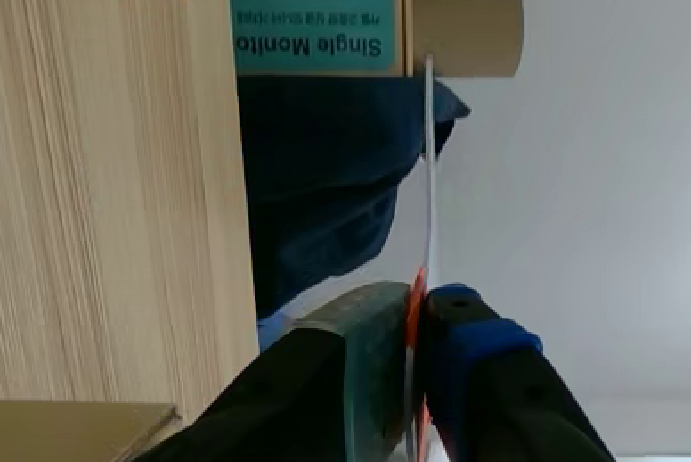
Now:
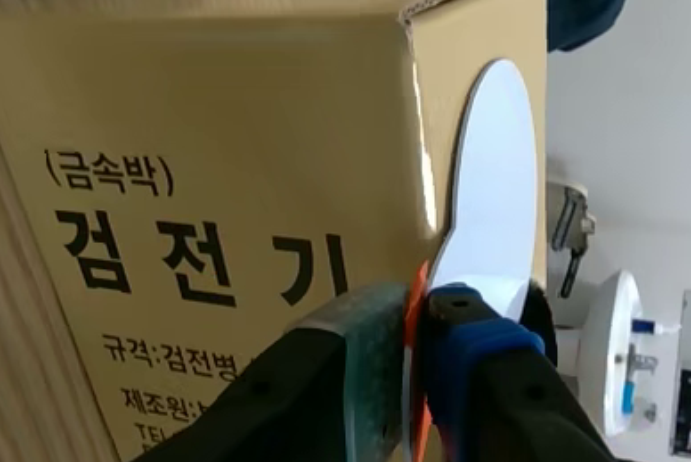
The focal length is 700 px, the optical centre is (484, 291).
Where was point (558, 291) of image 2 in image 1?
out of view
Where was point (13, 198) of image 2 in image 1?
out of view
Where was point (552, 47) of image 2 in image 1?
[320, 277]
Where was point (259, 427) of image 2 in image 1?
on the gripper
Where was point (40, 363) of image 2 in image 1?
out of view
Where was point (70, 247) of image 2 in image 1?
out of view
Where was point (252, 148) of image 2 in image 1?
out of view
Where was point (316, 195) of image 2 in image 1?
out of view
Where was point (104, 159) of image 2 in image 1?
out of view
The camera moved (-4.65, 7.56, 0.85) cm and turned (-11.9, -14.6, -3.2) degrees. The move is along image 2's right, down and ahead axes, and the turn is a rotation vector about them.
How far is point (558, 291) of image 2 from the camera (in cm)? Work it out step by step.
Same point in image 1: out of view, so can't triangulate
Depth ~ 258.8 cm
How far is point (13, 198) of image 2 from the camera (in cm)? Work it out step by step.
Same point in image 1: out of view, so can't triangulate
Depth ~ 15.8 cm
